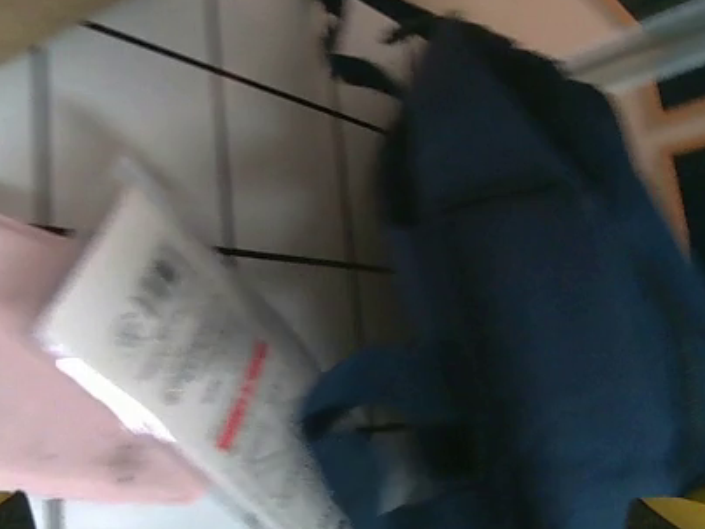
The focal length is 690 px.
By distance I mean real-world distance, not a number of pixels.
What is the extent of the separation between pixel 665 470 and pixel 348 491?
100mm

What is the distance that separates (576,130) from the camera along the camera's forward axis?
0.771 ft

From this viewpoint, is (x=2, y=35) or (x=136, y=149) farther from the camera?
(x=136, y=149)

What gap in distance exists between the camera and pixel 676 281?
0.728ft

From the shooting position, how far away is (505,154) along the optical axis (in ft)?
0.723

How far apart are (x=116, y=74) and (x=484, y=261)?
0.204 m

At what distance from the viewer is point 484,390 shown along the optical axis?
20.4 centimetres

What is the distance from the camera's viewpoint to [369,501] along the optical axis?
0.770 ft

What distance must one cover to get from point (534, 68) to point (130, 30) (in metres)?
0.193

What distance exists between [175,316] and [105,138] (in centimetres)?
9.7

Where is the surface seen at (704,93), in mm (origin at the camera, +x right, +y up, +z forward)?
(331, 161, 667)

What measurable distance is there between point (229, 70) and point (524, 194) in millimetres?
220

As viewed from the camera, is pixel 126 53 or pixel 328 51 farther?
pixel 328 51

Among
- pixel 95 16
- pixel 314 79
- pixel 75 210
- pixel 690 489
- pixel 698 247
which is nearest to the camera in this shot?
pixel 690 489

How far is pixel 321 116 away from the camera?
0.435 m

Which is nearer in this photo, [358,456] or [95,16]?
[358,456]

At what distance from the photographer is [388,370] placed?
220mm

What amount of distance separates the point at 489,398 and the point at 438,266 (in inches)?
1.67

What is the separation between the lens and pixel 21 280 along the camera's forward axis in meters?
0.232

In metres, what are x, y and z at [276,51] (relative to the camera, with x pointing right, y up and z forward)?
(-0.046, 0.127, 0.412)

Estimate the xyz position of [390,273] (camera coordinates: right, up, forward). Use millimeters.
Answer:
(24, -6, 457)

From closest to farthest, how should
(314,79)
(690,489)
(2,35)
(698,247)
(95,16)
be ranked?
(690,489) → (2,35) → (95,16) → (314,79) → (698,247)

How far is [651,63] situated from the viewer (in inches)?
26.83
